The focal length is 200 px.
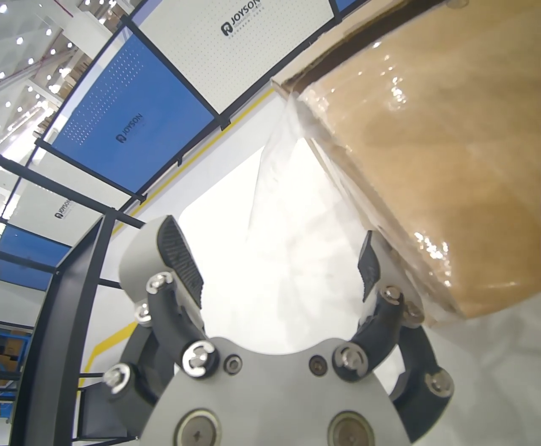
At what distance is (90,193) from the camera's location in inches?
89.54

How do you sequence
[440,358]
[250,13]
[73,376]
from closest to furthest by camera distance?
[440,358], [73,376], [250,13]

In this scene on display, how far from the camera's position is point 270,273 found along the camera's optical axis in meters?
0.294

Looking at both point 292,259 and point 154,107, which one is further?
point 154,107

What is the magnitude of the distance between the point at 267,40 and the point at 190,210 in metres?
2.020

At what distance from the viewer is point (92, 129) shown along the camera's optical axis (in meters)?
1.830

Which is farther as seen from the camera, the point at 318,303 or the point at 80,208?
the point at 80,208

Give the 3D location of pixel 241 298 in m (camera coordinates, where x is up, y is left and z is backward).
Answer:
(-0.115, 0.052, -0.303)

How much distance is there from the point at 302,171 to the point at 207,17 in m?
2.038

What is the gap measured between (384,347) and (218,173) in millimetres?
1876

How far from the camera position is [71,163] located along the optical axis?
198.8 centimetres

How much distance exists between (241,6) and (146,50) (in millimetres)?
853

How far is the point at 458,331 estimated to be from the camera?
16.1 cm

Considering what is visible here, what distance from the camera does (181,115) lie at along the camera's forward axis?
1.973 m

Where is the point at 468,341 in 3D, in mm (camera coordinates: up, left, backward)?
(-100, -162, -154)

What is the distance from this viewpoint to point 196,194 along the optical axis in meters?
1.823

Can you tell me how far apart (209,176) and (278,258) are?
1743 mm

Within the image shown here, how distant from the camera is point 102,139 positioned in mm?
1917

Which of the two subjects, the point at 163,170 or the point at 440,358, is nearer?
the point at 440,358

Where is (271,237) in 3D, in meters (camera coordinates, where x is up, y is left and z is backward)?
(-0.023, 0.006, -0.323)

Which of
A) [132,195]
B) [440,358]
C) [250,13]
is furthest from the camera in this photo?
[132,195]

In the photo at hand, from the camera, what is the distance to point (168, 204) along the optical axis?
2.028 meters

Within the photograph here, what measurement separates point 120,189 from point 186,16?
189.0 centimetres
